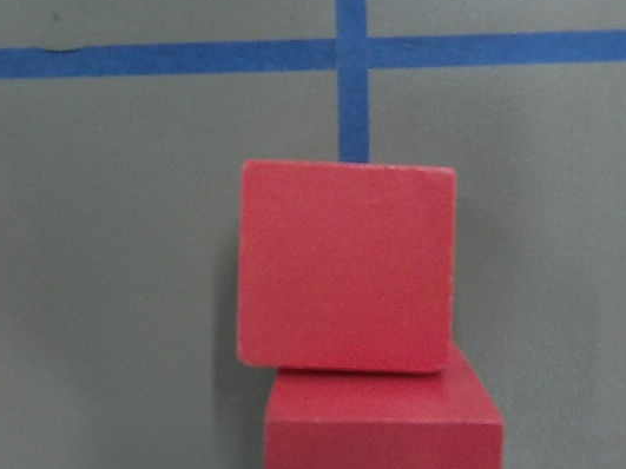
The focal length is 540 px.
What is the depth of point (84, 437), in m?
0.185
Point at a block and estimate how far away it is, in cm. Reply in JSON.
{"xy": [347, 244], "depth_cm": 13.0}
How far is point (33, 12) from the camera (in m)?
0.181
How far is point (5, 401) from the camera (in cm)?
18.6
